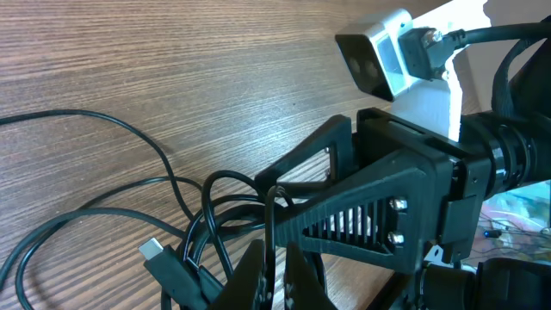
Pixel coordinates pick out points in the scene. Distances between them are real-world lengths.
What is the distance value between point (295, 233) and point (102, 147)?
15.8cm

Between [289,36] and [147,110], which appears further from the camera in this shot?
[289,36]

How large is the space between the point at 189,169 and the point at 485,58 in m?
0.780

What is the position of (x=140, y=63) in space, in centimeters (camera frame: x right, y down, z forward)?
(-11.1, -7.6, 22.7)

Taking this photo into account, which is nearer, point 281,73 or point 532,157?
point 532,157

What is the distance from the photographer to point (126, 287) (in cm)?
20.2

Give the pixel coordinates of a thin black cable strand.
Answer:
(270, 222)

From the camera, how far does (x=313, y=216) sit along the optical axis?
0.137 m

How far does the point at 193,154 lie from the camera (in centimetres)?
24.4

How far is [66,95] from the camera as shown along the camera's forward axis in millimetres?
194

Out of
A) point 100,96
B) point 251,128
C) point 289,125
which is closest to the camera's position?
point 100,96

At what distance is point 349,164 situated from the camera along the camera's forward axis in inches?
7.52

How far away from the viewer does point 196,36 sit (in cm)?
25.9

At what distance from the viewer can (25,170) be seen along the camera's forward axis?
17.6 cm

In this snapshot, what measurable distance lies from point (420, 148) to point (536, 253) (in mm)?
2609

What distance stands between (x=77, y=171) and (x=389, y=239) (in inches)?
8.09

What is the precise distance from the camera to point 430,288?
372mm

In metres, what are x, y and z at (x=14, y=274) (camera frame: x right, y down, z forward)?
(-0.159, 0.072, 0.169)
